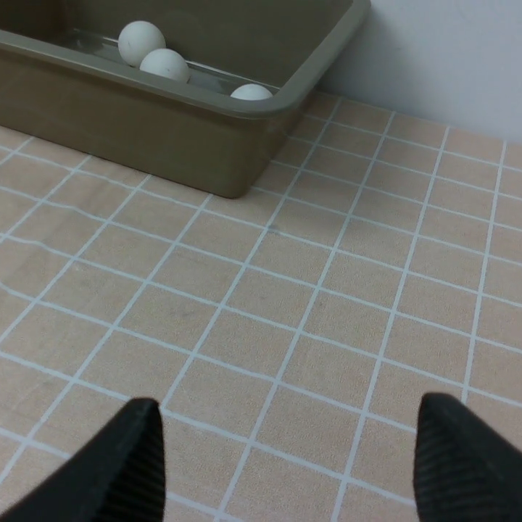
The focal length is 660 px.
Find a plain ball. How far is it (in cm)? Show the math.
Location: (141, 38)
Endpoints: (120, 54), (156, 28)
Apparent span = √((156 − 120)² + (54 − 28)²) = 44 px
Actual span ≈ 3.8 cm
Depth = focal length × actual span / apparent span = 660 × 3.8 / 44 = 57.0 cm
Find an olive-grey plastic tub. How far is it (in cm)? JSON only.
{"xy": [32, 73], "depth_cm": 42.6}
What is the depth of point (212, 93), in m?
0.38
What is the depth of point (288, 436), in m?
0.33
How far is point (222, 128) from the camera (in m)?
0.40
